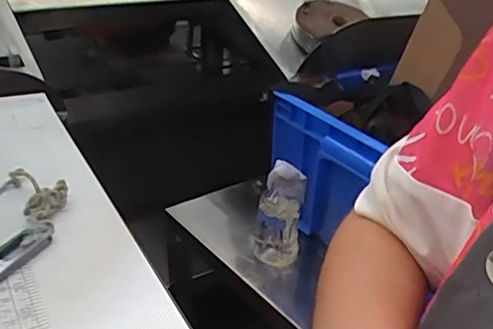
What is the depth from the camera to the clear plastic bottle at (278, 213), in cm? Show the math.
Edge pixels: (291, 164), (270, 265)
Real span across the view ≈ 14.6 cm
Span in pixels = √((291 - 270)² + (265 - 164)²) = 103 px
Focal length ≈ 540 px
Depth = focal length × real span / span in pixels = 540 × 14.6 / 103 = 76.5 cm
